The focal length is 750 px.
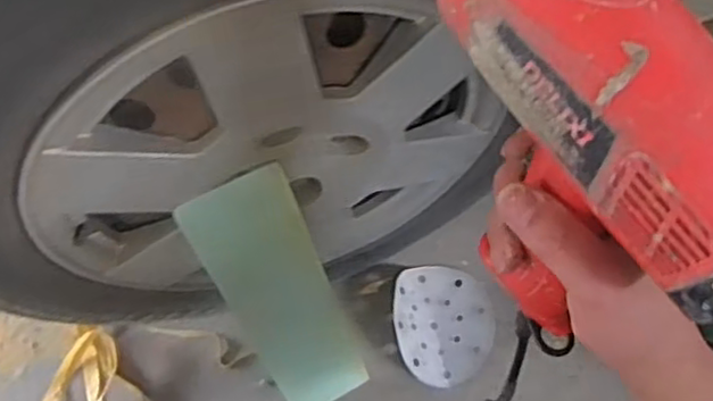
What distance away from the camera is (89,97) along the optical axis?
1.664 ft

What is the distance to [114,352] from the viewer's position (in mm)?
909

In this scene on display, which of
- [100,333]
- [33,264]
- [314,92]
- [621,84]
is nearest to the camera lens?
[621,84]

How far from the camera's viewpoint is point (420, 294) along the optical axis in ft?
3.00

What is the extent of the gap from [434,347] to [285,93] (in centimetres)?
43.6

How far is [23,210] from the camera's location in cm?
58.2

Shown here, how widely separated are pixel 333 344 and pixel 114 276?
0.24 metres

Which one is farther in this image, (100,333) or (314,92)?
(100,333)

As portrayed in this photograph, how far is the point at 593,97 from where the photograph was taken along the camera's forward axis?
0.25 m

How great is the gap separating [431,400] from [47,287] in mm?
420

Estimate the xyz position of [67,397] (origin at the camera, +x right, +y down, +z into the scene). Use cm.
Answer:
(-32.6, 22.4, 90.0)

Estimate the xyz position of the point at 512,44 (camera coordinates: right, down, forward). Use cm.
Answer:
(5.5, -5.4, 25.8)

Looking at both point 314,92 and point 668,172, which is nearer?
point 668,172

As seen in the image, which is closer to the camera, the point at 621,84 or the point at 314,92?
the point at 621,84

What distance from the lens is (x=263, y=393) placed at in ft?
2.92

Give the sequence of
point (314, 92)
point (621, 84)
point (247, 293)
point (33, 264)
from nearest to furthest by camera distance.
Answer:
point (621, 84) < point (314, 92) < point (33, 264) < point (247, 293)

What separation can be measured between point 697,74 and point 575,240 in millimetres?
89

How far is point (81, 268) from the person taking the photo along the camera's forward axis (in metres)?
0.68

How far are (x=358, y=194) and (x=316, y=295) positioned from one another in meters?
0.11

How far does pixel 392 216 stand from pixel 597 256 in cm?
50.3

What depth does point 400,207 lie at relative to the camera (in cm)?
80.2

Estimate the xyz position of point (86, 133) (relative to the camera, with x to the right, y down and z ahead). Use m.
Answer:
(-0.186, -0.047, 0.548)

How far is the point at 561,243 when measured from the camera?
30.8cm
